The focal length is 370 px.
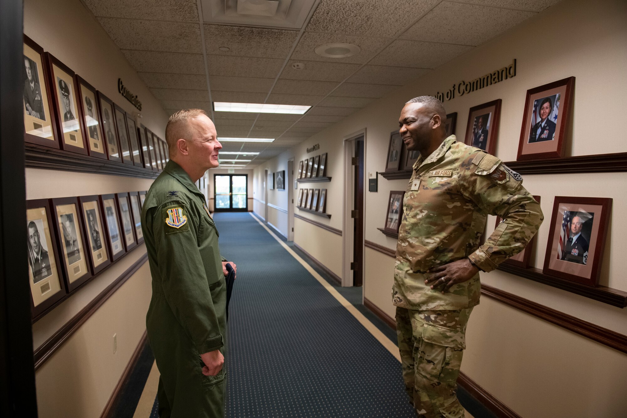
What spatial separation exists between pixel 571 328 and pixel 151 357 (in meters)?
2.98

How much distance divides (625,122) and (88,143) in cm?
253

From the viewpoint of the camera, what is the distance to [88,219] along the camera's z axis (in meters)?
1.95

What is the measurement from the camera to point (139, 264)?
3.30 metres

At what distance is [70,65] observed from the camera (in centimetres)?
183

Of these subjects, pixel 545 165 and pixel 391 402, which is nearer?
pixel 545 165

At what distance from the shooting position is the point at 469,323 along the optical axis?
8.73ft

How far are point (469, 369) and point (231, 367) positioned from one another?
71.0 inches

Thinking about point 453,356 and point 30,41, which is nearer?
point 30,41

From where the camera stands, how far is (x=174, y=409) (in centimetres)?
139

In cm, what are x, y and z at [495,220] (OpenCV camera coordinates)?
(117, 7, 242)

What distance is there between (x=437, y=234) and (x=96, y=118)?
195 centimetres

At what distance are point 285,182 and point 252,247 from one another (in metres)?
2.38

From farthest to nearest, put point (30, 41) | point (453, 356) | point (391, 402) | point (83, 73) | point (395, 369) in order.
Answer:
point (395, 369) > point (391, 402) > point (83, 73) > point (453, 356) > point (30, 41)

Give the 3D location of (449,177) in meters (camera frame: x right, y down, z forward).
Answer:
(0.63, -0.15, 1.75)

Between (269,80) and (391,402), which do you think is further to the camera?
(269,80)

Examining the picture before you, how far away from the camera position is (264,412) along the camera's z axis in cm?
239

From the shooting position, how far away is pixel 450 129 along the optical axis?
2.88 metres

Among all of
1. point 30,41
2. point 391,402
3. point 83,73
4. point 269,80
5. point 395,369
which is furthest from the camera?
point 269,80

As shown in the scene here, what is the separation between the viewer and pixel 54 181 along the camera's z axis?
1.59 m

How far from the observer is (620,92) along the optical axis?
65.1 inches

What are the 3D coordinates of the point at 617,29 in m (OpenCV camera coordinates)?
(1.36, -0.80, 1.68)

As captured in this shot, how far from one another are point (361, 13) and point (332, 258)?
14.8 ft
